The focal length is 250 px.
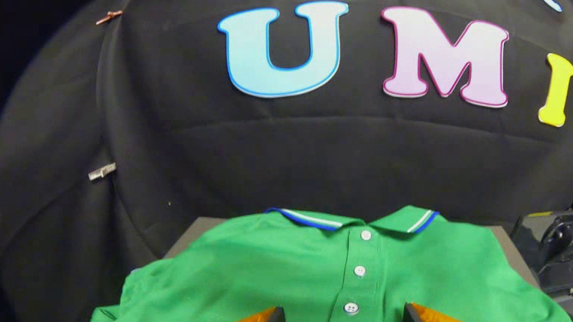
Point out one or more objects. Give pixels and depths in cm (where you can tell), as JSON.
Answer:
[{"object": "black cloth wall", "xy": [339, 153], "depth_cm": 69.6}, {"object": "green polo shirt", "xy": [339, 281]}, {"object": "grey worktop", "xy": [198, 230]}]

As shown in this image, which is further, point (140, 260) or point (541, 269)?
point (140, 260)

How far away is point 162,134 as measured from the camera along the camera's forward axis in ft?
2.645

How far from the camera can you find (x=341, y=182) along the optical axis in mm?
729

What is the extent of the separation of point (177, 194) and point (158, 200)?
122 mm

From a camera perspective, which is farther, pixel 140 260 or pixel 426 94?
pixel 140 260

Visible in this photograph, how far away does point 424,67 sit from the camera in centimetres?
55.1

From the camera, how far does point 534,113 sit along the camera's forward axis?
0.477 metres

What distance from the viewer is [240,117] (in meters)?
0.722

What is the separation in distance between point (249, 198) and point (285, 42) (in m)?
0.570

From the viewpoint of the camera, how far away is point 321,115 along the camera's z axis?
66.9cm

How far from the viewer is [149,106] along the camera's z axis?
0.775 m

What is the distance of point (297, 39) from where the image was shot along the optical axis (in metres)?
0.605

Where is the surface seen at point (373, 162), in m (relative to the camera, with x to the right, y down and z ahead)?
(0.249, 0.000, 0.681)

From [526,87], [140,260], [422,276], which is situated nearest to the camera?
[422,276]

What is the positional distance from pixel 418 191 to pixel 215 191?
68.0cm

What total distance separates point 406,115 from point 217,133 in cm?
55.9

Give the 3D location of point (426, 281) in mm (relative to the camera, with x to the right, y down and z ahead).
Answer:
(113, 113, 155)
